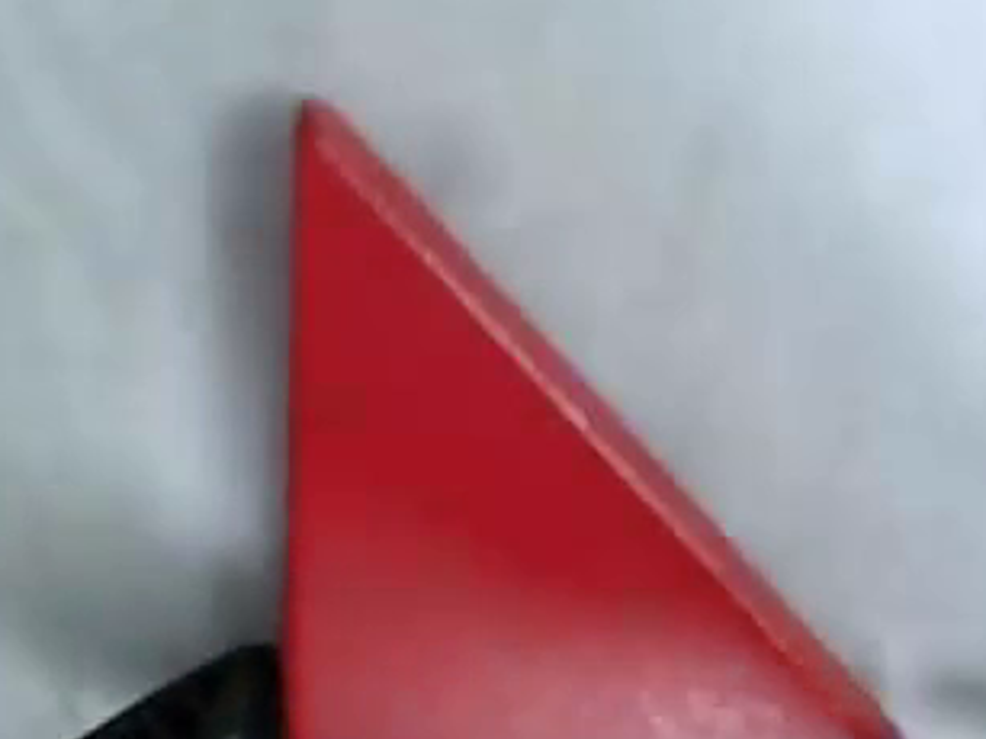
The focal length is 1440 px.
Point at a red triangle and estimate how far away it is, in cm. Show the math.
Position in the image: (509, 647)
Endpoints: (280, 639), (823, 647)
Size in the image = √((823 − 280)² + (647 − 639)²) = 543 px
Physical size ≈ 4.3 cm
Depth = focal length × physical size / size in the image = 1440 × 4.3 / 543 = 11.4 cm
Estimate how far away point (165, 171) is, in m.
0.11
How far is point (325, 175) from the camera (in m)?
0.10
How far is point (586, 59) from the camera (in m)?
0.10
